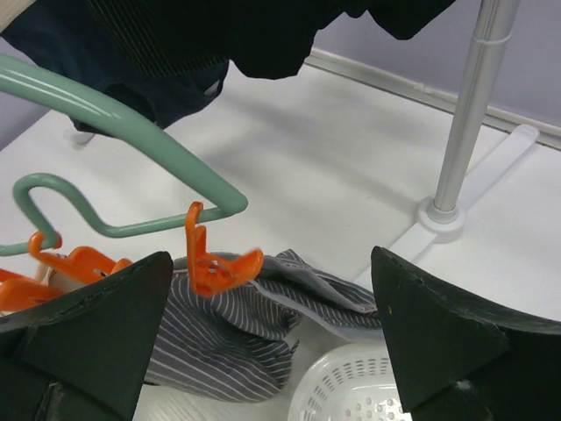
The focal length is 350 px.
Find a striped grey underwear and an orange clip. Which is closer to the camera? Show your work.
Striped grey underwear: at (244, 351), depth ≈ 36.6 cm
Orange clip: at (84, 265), depth ≈ 15.5 cm
Compare the depths: 15.5 < 36.6
Closer: orange clip
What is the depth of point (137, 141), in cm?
10.2
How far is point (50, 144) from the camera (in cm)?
64.1
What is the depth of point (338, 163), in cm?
51.3
